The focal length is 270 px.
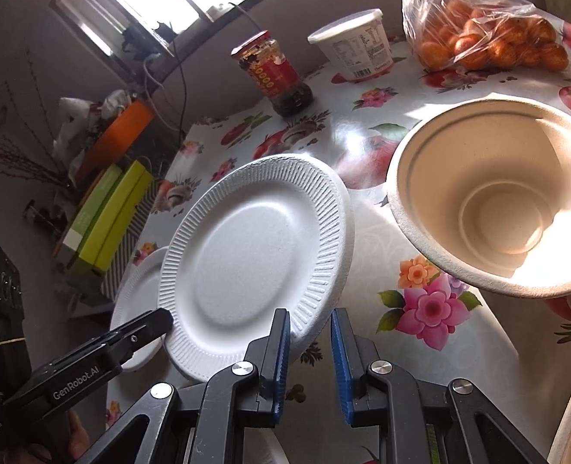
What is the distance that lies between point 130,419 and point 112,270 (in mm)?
505

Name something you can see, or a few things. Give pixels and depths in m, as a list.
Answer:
- white foam plate [255,257]: 0.174 m

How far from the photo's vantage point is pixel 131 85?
1.824 ft

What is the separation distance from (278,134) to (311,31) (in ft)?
1.00

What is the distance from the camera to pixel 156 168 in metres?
0.64

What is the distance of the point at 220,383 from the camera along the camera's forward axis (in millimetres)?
70

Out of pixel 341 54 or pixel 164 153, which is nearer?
pixel 341 54

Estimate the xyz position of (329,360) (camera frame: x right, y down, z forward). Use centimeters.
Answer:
(2.5, 7.6, 14.2)

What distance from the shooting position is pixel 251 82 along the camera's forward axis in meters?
0.55

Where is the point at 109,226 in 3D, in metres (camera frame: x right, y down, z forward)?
(-0.369, -0.018, 0.470)

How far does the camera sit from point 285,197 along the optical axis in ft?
0.59

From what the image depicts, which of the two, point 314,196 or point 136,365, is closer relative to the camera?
point 314,196

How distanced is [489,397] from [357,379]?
80 mm

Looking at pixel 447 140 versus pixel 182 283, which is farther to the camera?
pixel 182 283

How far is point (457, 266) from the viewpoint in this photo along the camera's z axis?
3.15 inches

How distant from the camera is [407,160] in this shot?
0.13 m

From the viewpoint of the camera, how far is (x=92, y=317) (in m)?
0.85

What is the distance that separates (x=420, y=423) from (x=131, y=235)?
1.945 ft
